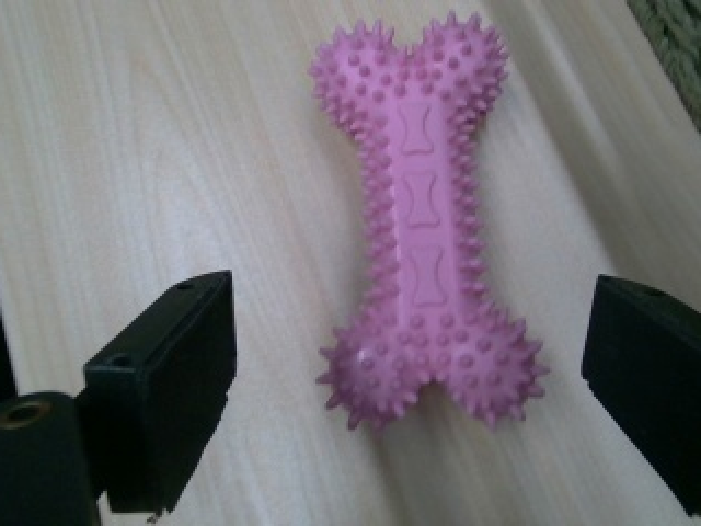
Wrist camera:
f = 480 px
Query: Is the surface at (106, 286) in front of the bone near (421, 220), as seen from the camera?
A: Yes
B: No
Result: B
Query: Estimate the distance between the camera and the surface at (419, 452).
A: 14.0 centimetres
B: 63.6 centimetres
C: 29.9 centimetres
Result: A
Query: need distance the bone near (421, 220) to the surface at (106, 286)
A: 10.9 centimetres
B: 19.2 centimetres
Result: A
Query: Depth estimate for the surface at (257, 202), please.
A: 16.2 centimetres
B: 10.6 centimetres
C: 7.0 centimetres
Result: A
